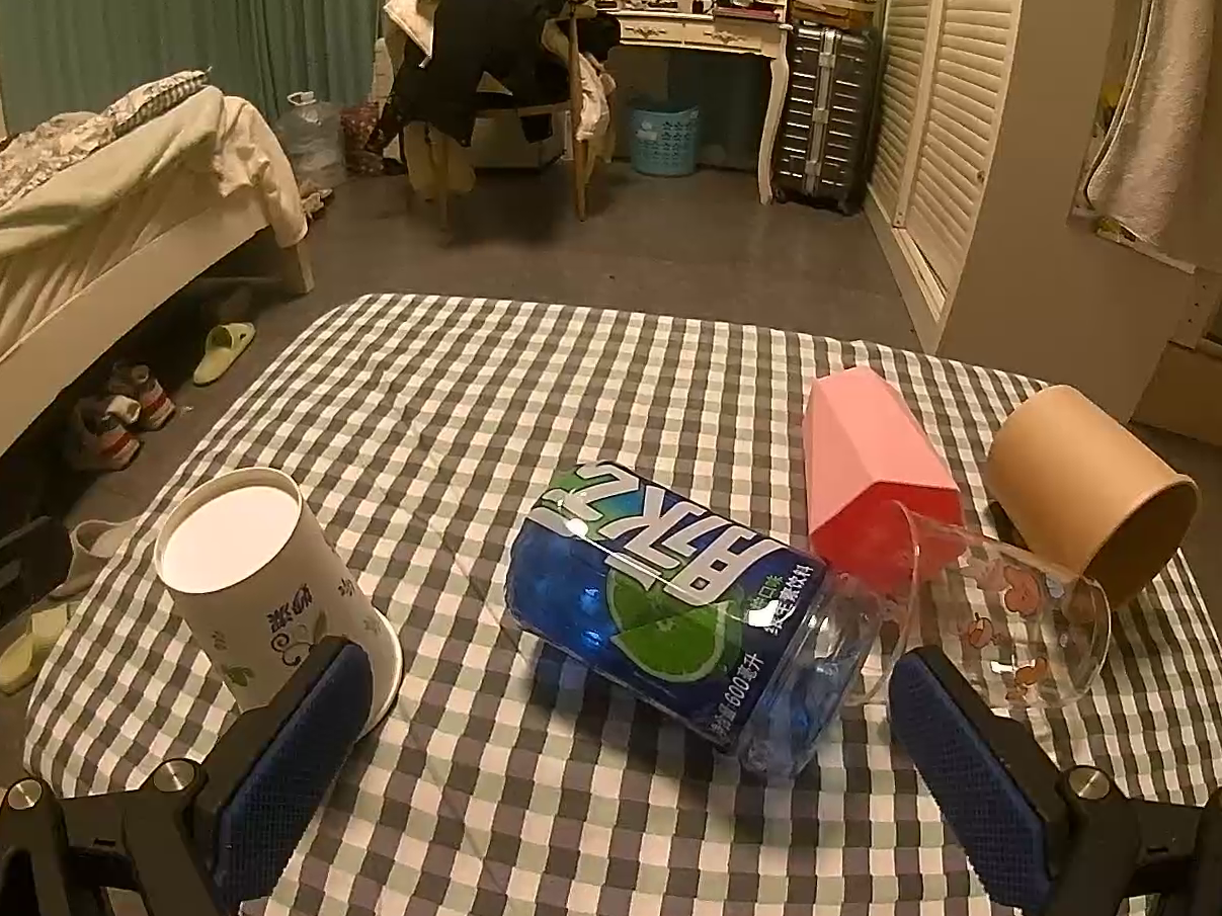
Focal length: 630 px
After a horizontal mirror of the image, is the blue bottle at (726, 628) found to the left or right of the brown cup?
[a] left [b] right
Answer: b
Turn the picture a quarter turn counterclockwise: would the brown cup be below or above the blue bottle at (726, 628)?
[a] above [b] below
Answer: a
